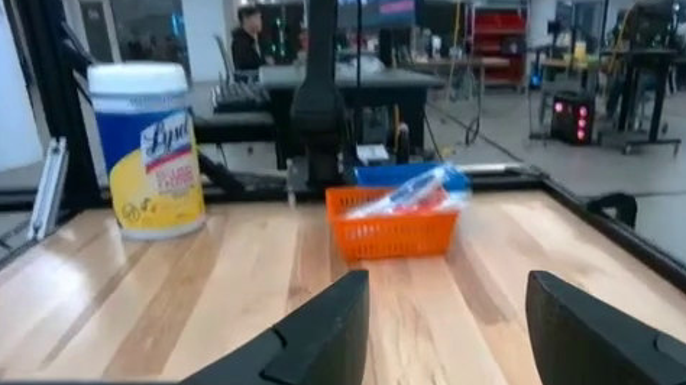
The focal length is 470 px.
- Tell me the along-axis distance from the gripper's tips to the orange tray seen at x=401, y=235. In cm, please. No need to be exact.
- Around 39 cm.
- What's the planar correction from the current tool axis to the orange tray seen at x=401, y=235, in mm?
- 15 mm left; 156 mm down.
